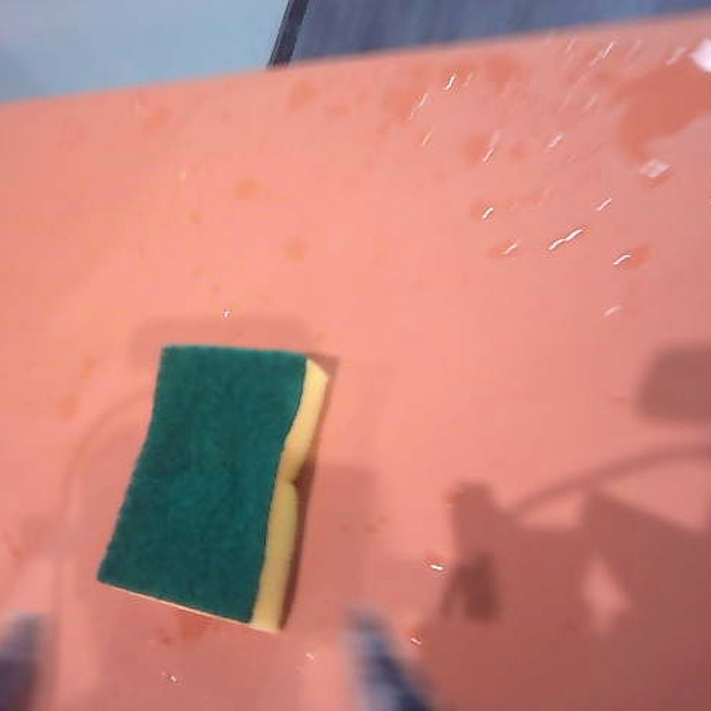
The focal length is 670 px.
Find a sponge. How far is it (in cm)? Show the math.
Position in the image: (205, 529)
Edges: (186, 608), (260, 351)
Span in pixels = √((260 − 186)² + (608 − 351)²) = 267 px
Real span ≈ 10.2 cm
Distance = focal length × real span ÷ span in pixels = 670 × 10.2 ÷ 267 = 25.6 cm
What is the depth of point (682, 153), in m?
0.267
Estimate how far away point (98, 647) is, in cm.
28.8
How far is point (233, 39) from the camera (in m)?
1.136
